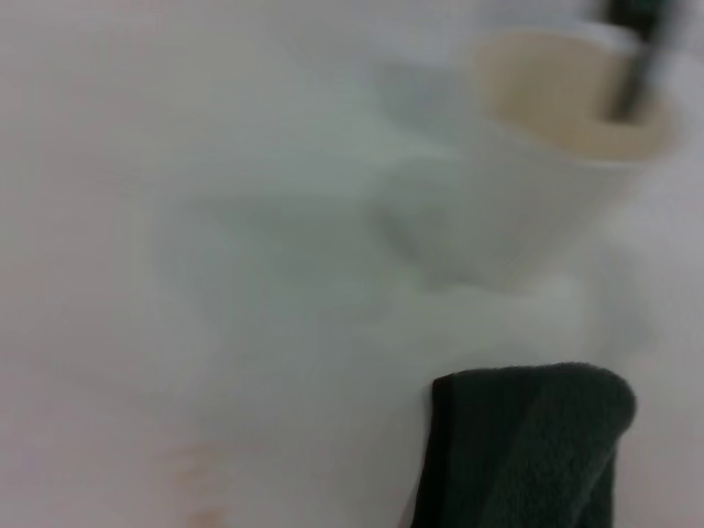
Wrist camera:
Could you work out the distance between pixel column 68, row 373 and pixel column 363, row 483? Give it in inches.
about 4.1 in
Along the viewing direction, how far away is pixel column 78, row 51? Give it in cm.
about 32.1 cm
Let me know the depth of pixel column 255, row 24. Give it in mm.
about 359 mm
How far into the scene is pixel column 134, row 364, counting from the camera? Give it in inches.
about 9.0 in
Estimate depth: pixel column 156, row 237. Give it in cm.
about 26.3 cm
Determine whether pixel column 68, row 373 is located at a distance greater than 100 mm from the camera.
yes
